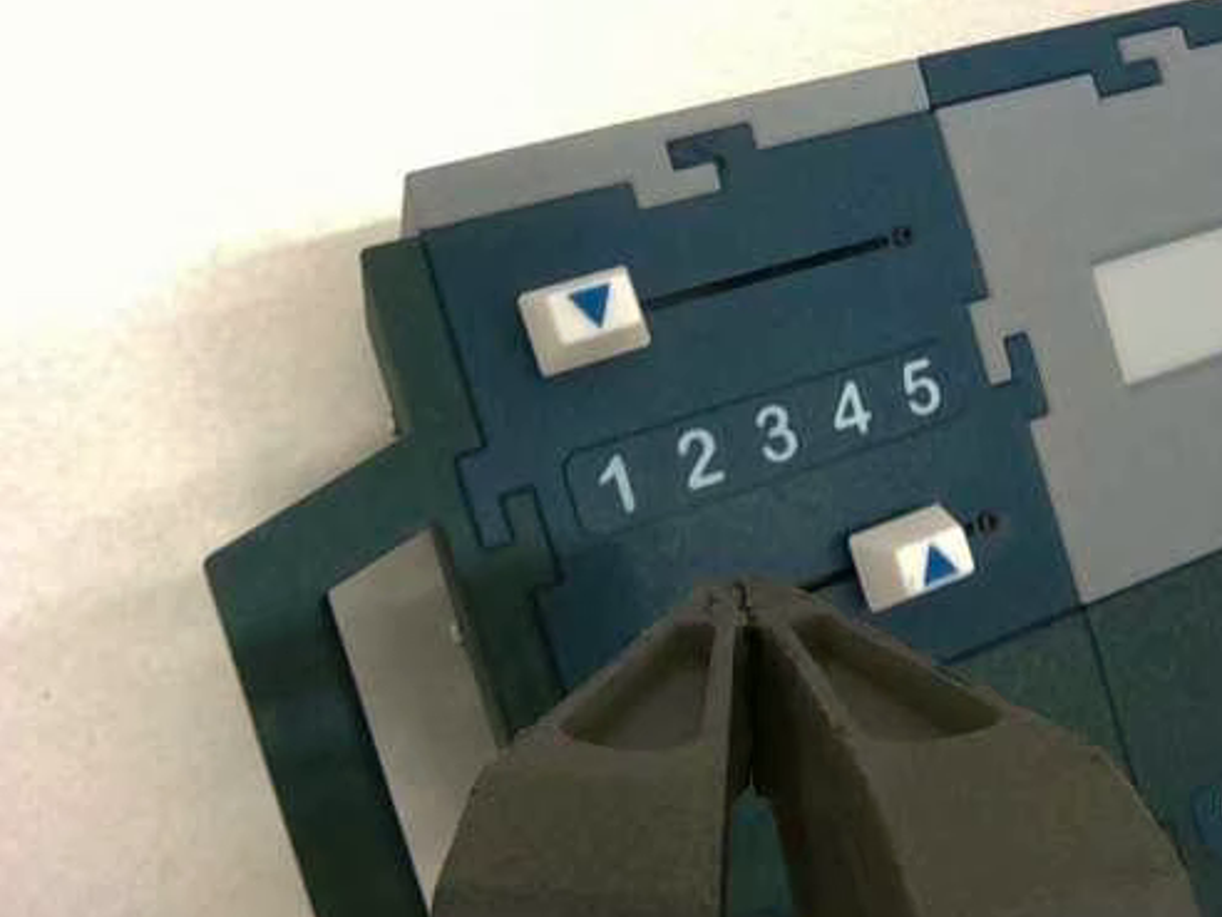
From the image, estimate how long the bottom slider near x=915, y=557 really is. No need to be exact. Approximately 20mm.
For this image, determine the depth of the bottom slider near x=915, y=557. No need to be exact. The camera is 183mm from the bottom slider near x=915, y=557.
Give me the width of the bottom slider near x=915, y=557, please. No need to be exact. That'd be about 14mm.
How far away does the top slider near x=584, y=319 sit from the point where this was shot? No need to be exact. Depth: 170mm.
